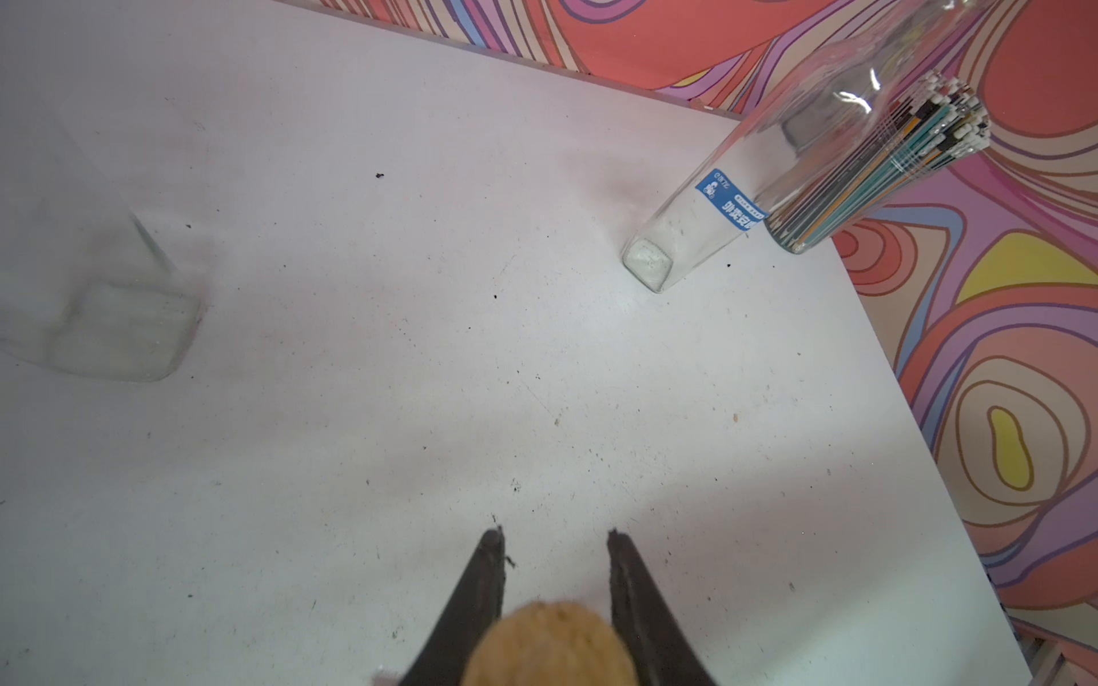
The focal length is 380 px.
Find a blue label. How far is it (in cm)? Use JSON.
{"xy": [718, 189], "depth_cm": 27.3}
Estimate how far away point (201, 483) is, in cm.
19.6
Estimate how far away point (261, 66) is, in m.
0.29
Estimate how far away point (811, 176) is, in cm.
24.6
